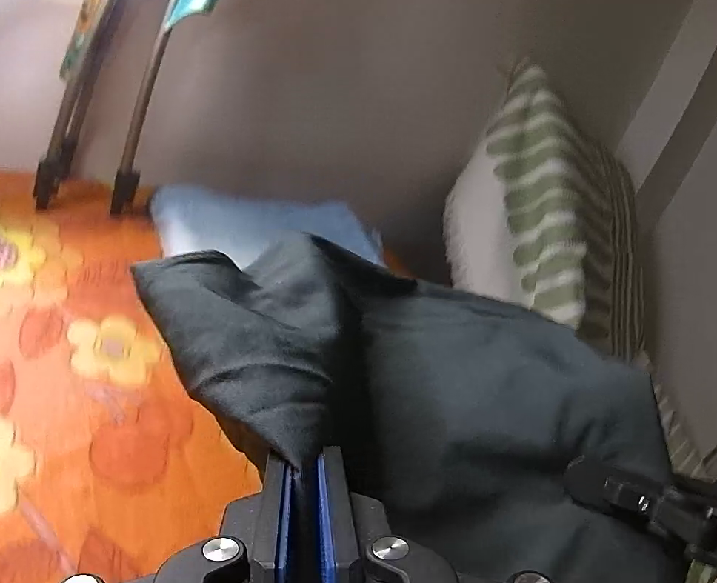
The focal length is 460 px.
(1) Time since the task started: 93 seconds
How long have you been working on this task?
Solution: I have been working on it for 93 seconds.
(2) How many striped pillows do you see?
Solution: I see one striped pillow.
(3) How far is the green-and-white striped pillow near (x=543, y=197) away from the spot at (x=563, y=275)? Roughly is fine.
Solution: Roughly 13 centimeters in a straight line.
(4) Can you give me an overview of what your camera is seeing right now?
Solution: My gripper is holding a piece of dark grey fabric above a bright orange surface with a flower pattern. Behind the fabric there is a light blue item and a green-and-white striped pillow near the wall. Two dark, thin-legged shapes stand at the upper left, and another black gripper-like part is at the lower right.
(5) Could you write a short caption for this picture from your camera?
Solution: A robot gripper pinches dark cloth over a colorful floral surface.
